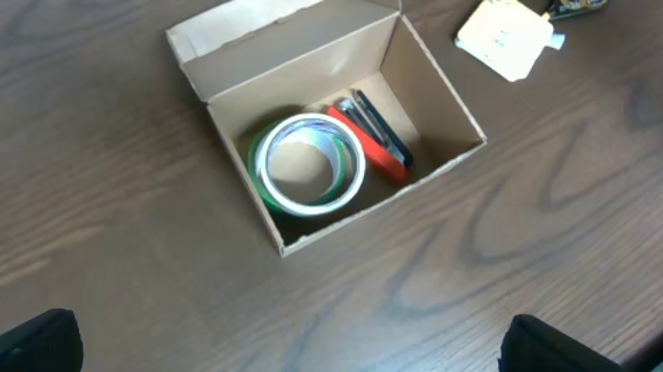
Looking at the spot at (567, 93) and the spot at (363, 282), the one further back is the spot at (567, 93).
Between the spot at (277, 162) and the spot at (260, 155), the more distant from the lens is the spot at (277, 162).
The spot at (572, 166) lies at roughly 19.6 inches from the camera.
